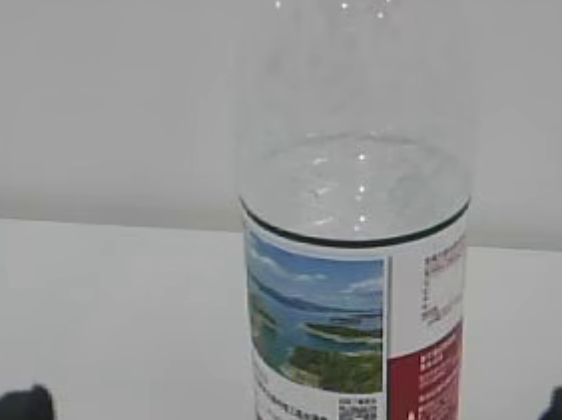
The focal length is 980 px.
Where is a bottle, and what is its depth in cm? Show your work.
Pixel: (355, 102)
Edges: (240, 187), (469, 187)
Span in pixels = 469 − 240 = 229 px
Actual span ≈ 5.9 cm
Depth = focal length × actual span / span in pixels = 980 × 5.9 / 229 = 25.2 cm
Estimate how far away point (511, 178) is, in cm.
47.9
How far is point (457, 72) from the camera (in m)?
0.456
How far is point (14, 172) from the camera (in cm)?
52.2
